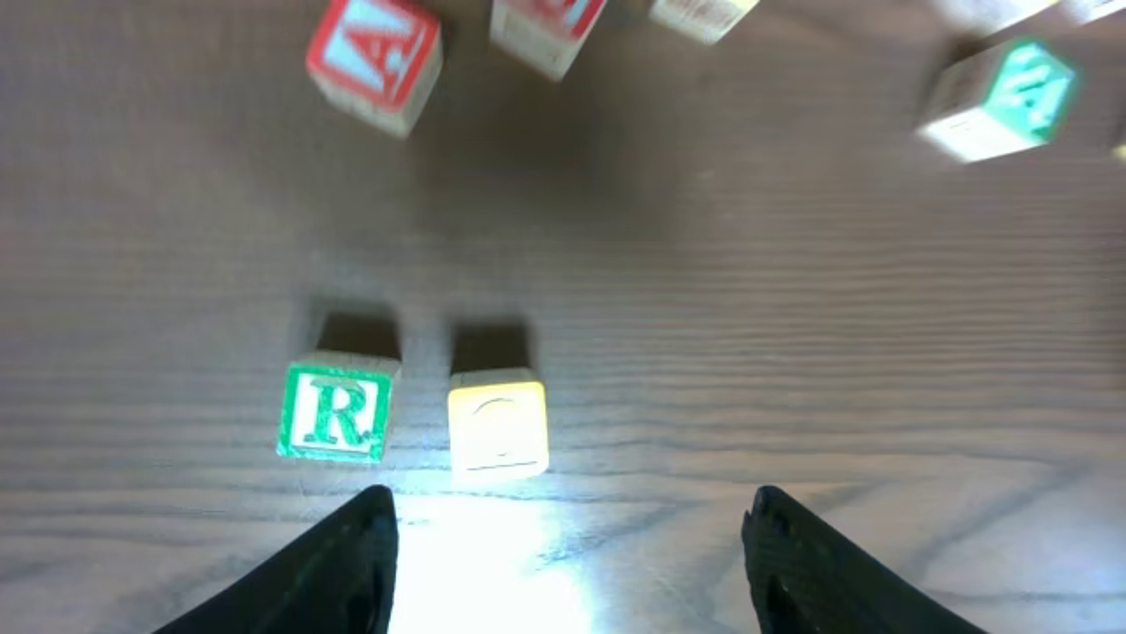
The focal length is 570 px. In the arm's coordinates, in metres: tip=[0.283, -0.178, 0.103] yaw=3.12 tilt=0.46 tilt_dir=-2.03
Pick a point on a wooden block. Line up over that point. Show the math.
Wooden block: at (498, 398)
Spot straight below the gripper: (507, 414)
Gap right in the image ≈ -0.003 m
Gap up in the image ≈ 0.005 m
Image right, in the arm's axes = (cos(yaw), sin(yaw)) = (cos(3.12), sin(3.12)) = (-1.000, 0.022)
Image up, in the arm's axes = (-sin(yaw), cos(yaw)) = (-0.022, -1.000)
Move = gap right × image right + gap up × image up = -0.003 × (-1.000, 0.022) + 0.005 × (-0.022, -1.000) = (0.003, -0.005) m
Goal = tip + move = (0.283, -0.178) + (0.003, -0.005) = (0.286, -0.183) m
Length of the move = √(0.003² + (-0.005)²) = 0.006 m
Lined up before moving (within 0.02 m)? 0.006 < 0.02, so yes
